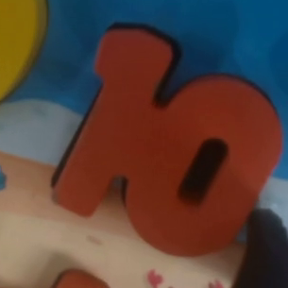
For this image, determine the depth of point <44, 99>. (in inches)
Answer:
4.5 inches.
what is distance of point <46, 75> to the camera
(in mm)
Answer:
112 millimeters.
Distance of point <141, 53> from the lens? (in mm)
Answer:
104 millimeters.
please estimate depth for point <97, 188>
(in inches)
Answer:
4.4 inches.
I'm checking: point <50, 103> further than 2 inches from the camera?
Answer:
Yes.
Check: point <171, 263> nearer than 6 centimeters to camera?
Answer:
No.
